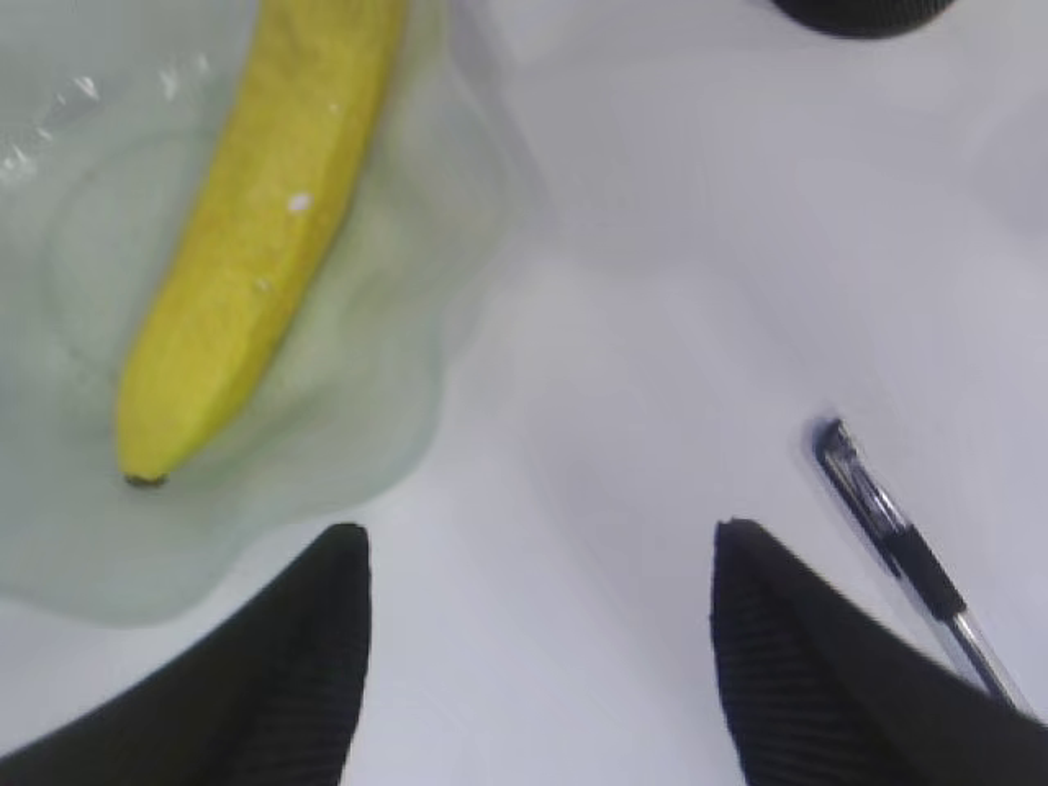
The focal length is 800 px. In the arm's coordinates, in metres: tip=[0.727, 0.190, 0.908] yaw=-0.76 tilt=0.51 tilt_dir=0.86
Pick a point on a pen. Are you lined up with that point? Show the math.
Pen: pixel (889, 531)
Spot straight below the gripper: (545, 528)
Error right in the picture ≈ 0.105 m
Error up in the picture ≈ 0.002 m
Picture right, in the arm's axes = (cos(yaw), sin(yaw)) = (cos(-0.76), sin(-0.76)) = (0.725, -0.689)
Picture up, in the arm's axes = (-sin(yaw), cos(yaw)) = (0.689, 0.725)
Move = error right × picture right + error up × picture up = 0.105 × (0.725, -0.689) + 0.002 × (0.689, 0.725) = (0.078, -0.071) m
Goal = tip + move = (0.727, 0.190) + (0.078, -0.071) = (0.805, 0.119) m
Length of the move = √(0.078² + (-0.071)²) = 0.105 m
Lined up (within 0.02 m)? 0.105 ≥ 0.02, so no
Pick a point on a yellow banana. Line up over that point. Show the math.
Yellow banana: pixel (285, 167)
Spot straight below the gripper: (545, 528)
Error right in the picture ≈ -0.072 m
Error up in the picture ≈ 0.100 m
Picture right, in the arm's axes = (cos(yaw), sin(yaw)) = (cos(-0.76), sin(-0.76)) = (0.725, -0.689)
Picture up, in the arm's axes = (-sin(yaw), cos(yaw)) = (0.689, 0.725)
Move = error right × picture right + error up × picture up = -0.072 × (0.725, -0.689) + 0.100 × (0.689, 0.725) = (0.017, 0.122) m
Goal = tip + move = (0.727, 0.190) + (0.017, 0.122) = (0.744, 0.312) m
Length of the move = √(0.017² + 0.122²) = 0.123 m
Already lined up (within 0.02 m)? 0.123 ≥ 0.02, so no
